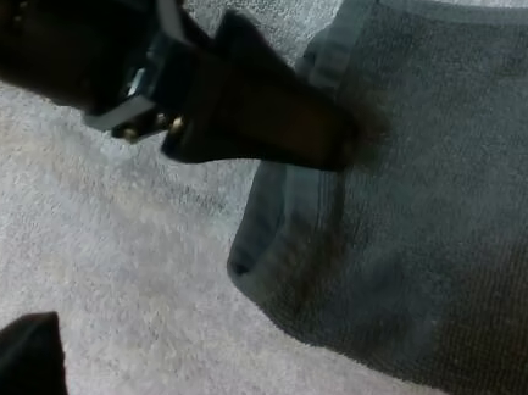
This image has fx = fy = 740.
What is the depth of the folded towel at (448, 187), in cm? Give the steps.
Physical span ≈ 15.8 cm
Edge pixels: (392, 374), (503, 9)
Span in pixels = √((503 - 392)² + (374 - 9)²) = 382 px
Distance = focal length · physical span / span in pixels = 740 · 15.8 / 382 = 30.6 cm
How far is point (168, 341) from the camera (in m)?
0.352
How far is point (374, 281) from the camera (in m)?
0.310
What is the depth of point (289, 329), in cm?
32.1
